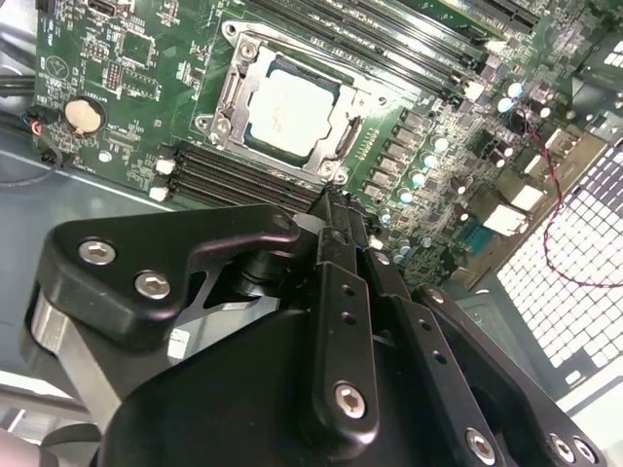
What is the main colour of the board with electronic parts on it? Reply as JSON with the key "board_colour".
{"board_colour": "green"}
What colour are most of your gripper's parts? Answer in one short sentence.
They are mostly black.
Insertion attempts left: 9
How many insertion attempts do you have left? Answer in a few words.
9 attempts left
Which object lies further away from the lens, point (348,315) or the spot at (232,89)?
The spot at (232,89).
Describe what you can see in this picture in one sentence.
A robot gripper is over a computer motherboard in a metal case, with a processor socket, memory slots, a coin cell battery and a thin red wire in view.
